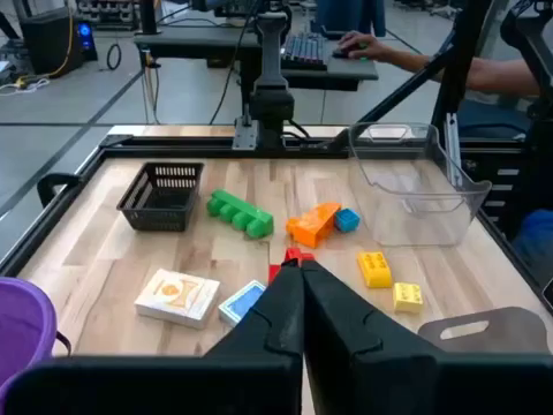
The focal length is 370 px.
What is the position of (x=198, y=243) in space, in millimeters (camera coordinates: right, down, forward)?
(-123, 57, 584)

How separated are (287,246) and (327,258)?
65mm

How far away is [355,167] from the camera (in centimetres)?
67.6

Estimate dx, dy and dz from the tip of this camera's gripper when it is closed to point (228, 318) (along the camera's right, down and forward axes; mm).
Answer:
(-65, 115, 340)

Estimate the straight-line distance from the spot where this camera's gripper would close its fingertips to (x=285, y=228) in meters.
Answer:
0.49

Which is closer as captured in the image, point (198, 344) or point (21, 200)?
point (198, 344)

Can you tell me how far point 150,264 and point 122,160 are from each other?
350 millimetres

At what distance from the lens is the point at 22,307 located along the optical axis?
332 mm

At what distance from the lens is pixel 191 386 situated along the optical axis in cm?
3.5

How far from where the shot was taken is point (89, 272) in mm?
526

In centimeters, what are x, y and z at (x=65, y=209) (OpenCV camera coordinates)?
(-37.4, 0.3, 64.7)

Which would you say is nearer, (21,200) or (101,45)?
(21,200)

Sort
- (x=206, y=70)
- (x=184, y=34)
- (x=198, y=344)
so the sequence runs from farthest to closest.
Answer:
(x=206, y=70), (x=184, y=34), (x=198, y=344)

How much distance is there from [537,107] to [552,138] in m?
0.07

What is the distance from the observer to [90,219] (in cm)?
62.9

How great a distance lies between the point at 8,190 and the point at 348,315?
9.277 ft

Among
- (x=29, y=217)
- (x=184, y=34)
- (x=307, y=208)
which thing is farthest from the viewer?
(x=29, y=217)

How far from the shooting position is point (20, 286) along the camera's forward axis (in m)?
0.32

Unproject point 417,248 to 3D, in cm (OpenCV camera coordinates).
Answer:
(21.8, 6.4, 58.3)

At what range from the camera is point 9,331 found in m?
0.35

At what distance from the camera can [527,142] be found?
33.20 inches

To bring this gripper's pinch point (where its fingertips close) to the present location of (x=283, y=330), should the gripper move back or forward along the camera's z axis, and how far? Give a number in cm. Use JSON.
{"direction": "back", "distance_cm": 4.4}

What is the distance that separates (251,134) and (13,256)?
52.7 centimetres

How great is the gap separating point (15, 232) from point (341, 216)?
2.04 m

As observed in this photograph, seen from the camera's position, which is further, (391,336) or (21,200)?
(21,200)

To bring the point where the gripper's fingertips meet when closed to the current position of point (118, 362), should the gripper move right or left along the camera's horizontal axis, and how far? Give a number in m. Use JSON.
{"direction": "left", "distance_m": 0.022}

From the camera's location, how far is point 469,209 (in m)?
0.55
